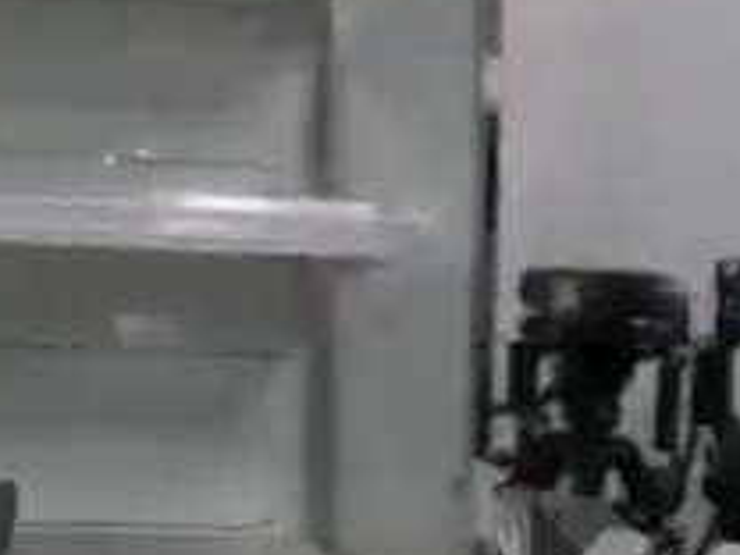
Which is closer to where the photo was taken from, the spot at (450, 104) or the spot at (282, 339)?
The spot at (450, 104).
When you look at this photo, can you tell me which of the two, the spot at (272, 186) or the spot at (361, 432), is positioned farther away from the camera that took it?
The spot at (272, 186).
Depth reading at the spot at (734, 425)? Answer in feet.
4.3 feet.
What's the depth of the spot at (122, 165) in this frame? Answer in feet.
4.6 feet.
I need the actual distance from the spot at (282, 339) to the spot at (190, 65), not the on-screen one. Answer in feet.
1.2 feet.
